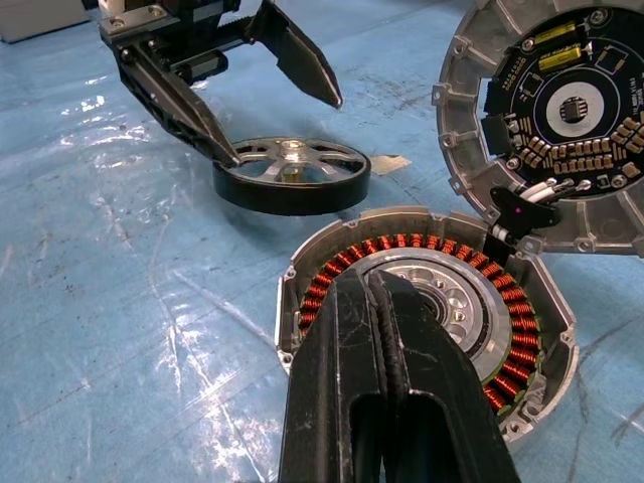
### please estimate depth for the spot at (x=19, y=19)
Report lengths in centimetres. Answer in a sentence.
The distance from the camera to the spot at (x=19, y=19) is 55.5 cm.

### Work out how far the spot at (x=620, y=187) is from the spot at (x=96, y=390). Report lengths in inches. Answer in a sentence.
A straight line from the spot at (x=620, y=187) to the spot at (x=96, y=390) would be 7.6 in long.

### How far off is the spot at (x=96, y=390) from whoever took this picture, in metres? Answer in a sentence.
The range from the camera to the spot at (x=96, y=390) is 0.154 m.

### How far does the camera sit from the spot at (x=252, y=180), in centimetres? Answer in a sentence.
From where the picture was taken, the spot at (x=252, y=180) is about 18.2 cm away.

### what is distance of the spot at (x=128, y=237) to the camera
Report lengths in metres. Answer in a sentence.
The distance between the lens and the spot at (x=128, y=237) is 0.218 m.

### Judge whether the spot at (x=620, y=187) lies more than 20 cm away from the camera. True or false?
False

